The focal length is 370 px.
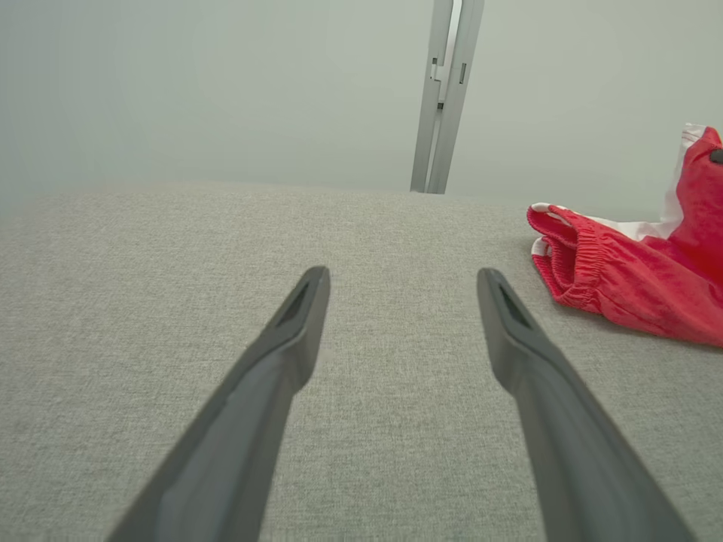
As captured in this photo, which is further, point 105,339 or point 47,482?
point 105,339

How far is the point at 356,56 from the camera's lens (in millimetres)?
642

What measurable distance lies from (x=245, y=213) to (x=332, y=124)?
40.5 centimetres

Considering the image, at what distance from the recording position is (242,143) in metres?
0.732

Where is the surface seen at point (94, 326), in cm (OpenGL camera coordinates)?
(-17.3, -3.6, -25.0)

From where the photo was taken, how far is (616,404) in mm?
216

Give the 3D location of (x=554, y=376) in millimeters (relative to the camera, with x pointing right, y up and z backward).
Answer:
(38, -21, -70)

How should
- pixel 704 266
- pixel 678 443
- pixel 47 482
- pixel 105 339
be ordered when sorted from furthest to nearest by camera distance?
pixel 704 266 > pixel 105 339 > pixel 678 443 > pixel 47 482

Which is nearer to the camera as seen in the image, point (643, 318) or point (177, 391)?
point (177, 391)

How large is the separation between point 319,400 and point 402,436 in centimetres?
5.0

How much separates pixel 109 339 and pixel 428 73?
0.649 metres

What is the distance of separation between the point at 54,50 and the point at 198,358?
731mm

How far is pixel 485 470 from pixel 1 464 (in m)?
0.237

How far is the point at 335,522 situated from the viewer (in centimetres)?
17.0

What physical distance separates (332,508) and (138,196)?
38.7 cm

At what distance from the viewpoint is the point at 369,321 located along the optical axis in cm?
26.1

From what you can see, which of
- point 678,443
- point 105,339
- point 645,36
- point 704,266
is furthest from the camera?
point 645,36

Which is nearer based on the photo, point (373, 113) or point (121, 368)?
point (121, 368)

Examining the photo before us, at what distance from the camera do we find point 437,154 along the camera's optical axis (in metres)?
0.739

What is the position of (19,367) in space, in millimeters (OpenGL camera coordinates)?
(-199, -57, -223)

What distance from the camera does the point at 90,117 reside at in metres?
0.699

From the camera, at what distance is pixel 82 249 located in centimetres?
32.1

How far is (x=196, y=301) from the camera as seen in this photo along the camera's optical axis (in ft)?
0.886
